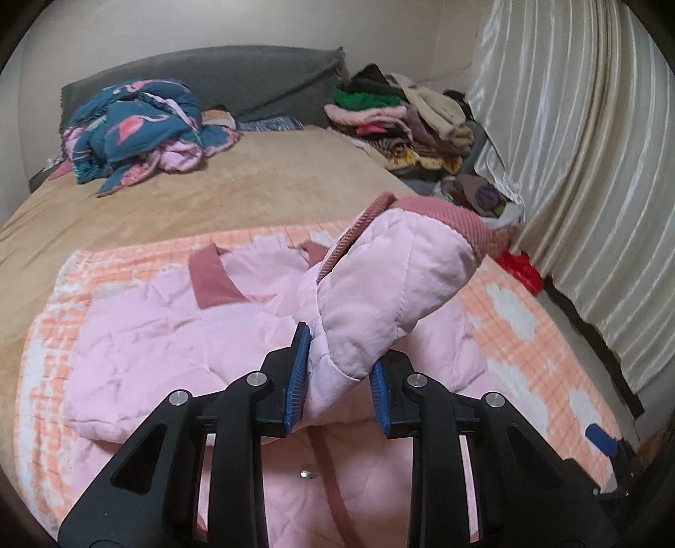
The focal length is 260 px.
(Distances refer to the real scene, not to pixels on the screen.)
Going straight from the spot at pixel column 468, row 264 to the spot at pixel column 387, row 321 covers 3 centimeters.
The spot at pixel column 146, row 129 sits 66 centimeters from the camera.
Looking through the camera, the spot at pixel column 468, row 264 is about 8 centimeters away.
Measured from the camera, the closer of the spot at pixel column 279, row 270 and the spot at pixel column 387, row 321 is the spot at pixel column 387, row 321.
From the lens, the spot at pixel column 387, row 326 is about 8 centimeters away.
Measured point to point, the spot at pixel column 146, row 129 and the spot at pixel column 427, row 70 are 225 centimeters apart.
The photo places the spot at pixel column 427, row 70 at a depth of 173 centimeters.
The spot at pixel column 241, row 136 appears at a camera distance of 120 centimeters.
